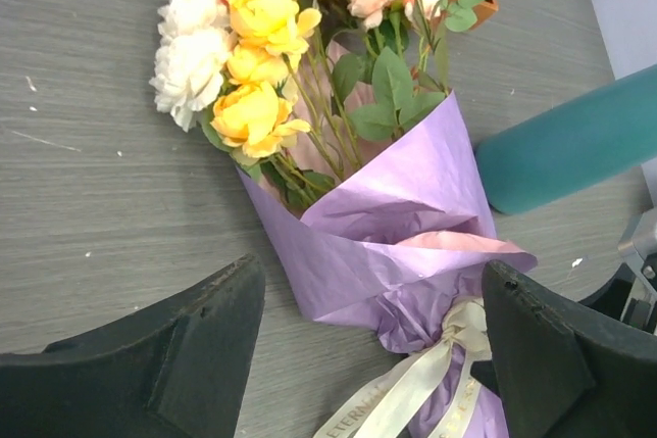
> To retreat from the teal vase, should a gripper at the image's centre head right or left in the picture?
(A) left
(B) right
(A) left
> As the wrist camera sees it, which direction, right or left, takes the gripper away from contact with the teal vase?
(A) right
(B) left
(B) left
